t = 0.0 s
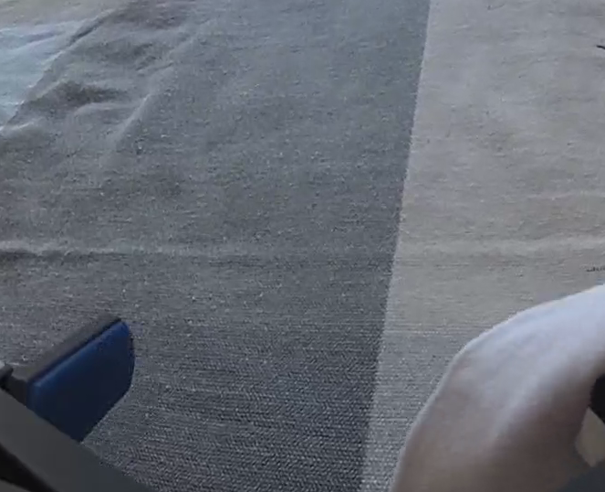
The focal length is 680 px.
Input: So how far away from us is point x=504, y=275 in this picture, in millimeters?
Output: Point x=504, y=275 sits about 226 millimetres away.
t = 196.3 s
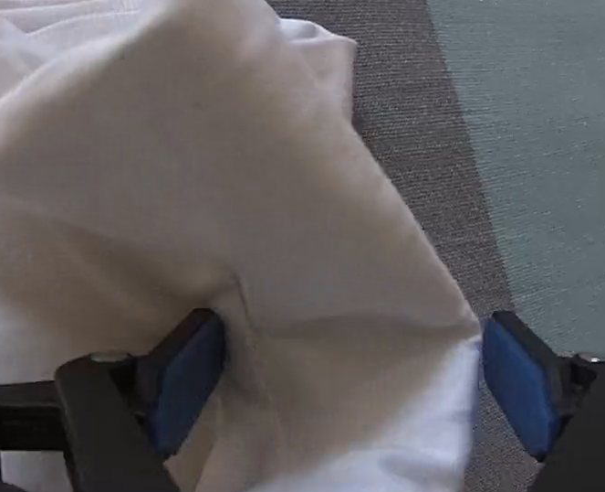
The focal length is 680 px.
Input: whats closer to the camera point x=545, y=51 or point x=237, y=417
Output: Point x=237, y=417 is in front.
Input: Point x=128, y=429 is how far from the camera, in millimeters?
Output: The camera is 88 millimetres from point x=128, y=429.
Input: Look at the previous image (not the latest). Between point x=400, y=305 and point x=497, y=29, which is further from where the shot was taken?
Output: Point x=497, y=29 is the more distant one.
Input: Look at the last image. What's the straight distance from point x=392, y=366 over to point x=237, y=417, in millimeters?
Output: Best guess: 40 millimetres.
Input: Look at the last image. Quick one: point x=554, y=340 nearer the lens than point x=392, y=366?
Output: no
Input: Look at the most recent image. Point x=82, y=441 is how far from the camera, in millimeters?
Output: It's 82 millimetres away.
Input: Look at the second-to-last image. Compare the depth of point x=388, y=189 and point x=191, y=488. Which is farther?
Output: My answer is point x=388, y=189.
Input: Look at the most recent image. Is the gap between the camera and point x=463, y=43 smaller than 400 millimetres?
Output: yes
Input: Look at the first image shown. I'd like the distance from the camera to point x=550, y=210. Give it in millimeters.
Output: That's 239 millimetres.
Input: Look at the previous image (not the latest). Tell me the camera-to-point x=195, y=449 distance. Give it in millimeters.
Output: About 213 millimetres.
